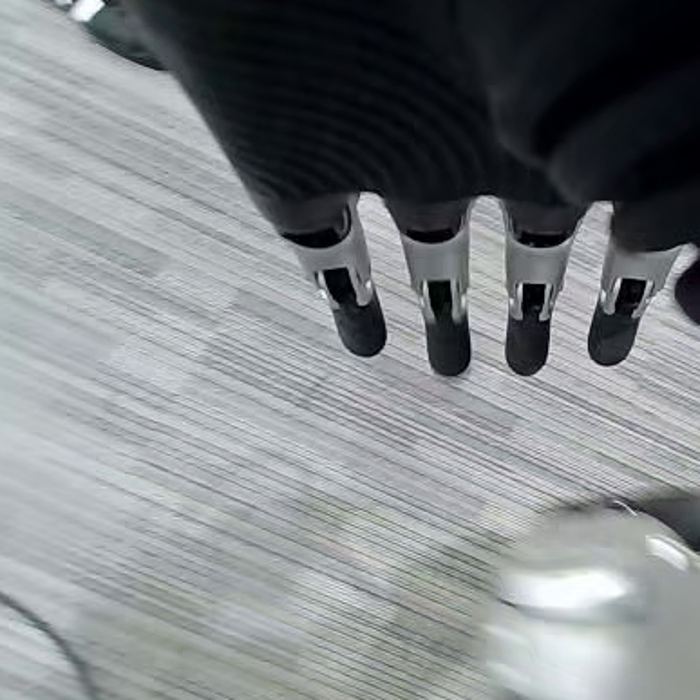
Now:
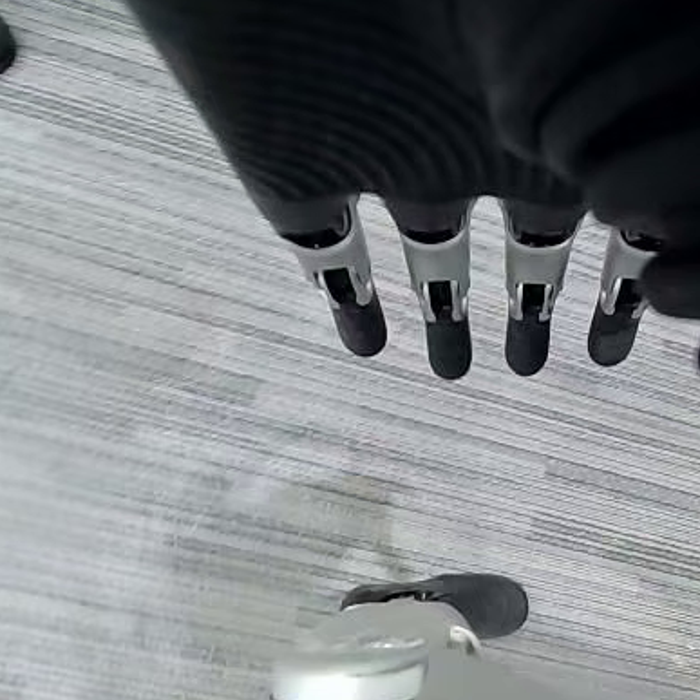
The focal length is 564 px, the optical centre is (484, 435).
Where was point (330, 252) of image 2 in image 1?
on the gripper
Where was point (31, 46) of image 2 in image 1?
hidden
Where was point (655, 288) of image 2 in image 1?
on the gripper
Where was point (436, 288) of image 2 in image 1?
on the gripper
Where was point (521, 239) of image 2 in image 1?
on the gripper
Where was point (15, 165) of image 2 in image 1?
hidden
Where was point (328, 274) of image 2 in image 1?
on the gripper
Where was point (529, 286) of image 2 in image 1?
on the gripper
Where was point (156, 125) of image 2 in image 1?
hidden
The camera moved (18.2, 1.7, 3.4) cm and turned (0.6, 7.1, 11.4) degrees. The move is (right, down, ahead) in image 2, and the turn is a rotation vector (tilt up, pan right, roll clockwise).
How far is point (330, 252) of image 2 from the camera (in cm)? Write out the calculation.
Same point in image 1: it moves with the camera, so can't triangulate
Depth by eye: about 12.7 cm
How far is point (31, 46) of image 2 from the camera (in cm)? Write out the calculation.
Same point in image 1: hidden, so can't triangulate
Depth by eye: about 52.5 cm
